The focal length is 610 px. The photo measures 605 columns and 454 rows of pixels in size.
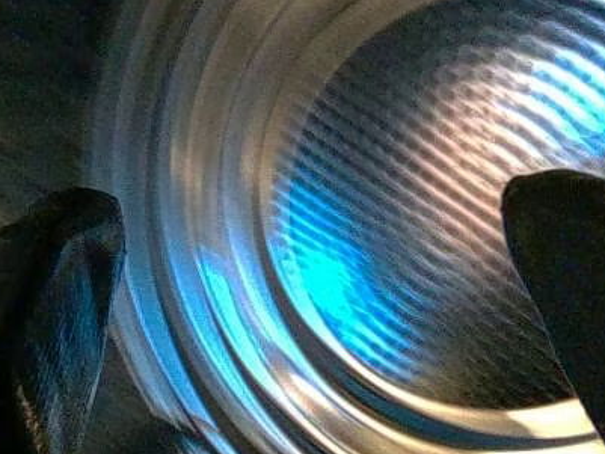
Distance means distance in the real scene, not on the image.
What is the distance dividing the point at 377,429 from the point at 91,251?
0.444m

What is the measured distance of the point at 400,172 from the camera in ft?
1.516

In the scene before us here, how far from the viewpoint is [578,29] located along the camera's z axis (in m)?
0.391

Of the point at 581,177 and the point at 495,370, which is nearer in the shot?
the point at 581,177

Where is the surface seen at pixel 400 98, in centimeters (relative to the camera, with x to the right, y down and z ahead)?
(7.2, -9.4, 45.0)

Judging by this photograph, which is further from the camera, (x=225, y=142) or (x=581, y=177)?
(x=225, y=142)

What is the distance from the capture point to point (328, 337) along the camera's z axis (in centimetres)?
49.7

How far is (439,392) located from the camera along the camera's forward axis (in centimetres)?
48.3

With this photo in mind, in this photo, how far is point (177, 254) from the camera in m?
0.497

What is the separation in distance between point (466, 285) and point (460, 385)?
0.260 ft

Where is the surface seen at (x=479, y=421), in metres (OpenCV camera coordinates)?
(0.133, 0.147, 0.473)

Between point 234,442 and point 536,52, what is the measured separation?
0.367 m

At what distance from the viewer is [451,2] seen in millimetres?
424

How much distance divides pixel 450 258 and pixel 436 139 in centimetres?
8.9

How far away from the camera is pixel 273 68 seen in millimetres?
476

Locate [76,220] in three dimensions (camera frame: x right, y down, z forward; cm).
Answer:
(-3.1, -0.1, 8.1)

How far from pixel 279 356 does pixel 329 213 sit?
123 mm

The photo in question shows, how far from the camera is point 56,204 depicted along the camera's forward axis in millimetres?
84

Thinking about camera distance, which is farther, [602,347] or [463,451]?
[463,451]

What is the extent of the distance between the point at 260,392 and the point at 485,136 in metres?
0.264

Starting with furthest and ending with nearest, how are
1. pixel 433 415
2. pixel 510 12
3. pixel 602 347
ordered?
1. pixel 433 415
2. pixel 510 12
3. pixel 602 347

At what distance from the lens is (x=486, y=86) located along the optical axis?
42.3 centimetres

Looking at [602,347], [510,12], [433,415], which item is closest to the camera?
[602,347]
